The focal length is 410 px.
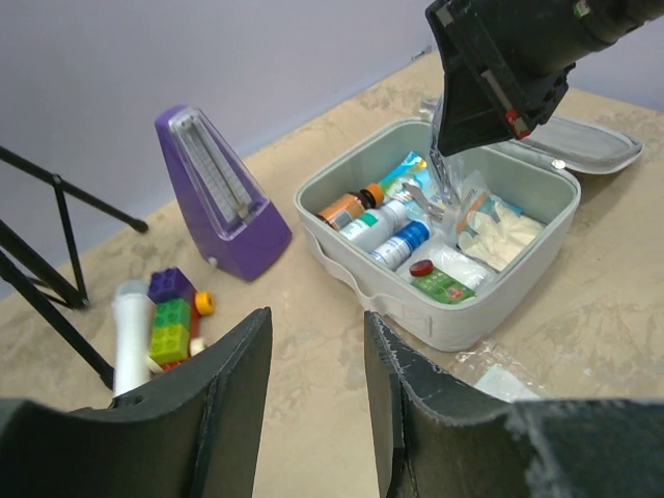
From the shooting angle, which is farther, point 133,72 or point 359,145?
point 133,72

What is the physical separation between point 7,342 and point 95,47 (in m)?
0.394

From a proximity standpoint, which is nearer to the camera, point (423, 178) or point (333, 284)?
point (333, 284)

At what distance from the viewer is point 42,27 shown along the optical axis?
47.7 centimetres

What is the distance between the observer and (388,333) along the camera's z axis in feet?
0.382

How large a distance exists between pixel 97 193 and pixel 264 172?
25.1 centimetres

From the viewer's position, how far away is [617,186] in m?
0.513

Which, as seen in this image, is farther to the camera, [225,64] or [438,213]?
[225,64]

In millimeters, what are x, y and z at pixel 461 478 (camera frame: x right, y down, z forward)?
(14, 26, 47)

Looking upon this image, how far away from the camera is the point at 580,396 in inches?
13.93

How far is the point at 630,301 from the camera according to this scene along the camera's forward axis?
0.406 m

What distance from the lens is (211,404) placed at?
0.244 feet

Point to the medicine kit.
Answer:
(457,322)

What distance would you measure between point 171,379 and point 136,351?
38.8 cm

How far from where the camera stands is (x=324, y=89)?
76.9 cm

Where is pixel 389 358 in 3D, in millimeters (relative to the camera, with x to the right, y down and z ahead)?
(12, 26, 98)

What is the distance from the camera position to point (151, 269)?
21.71 inches

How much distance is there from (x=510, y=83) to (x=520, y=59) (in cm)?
1.3

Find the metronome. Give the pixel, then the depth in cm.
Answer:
(223, 202), 45.6 cm
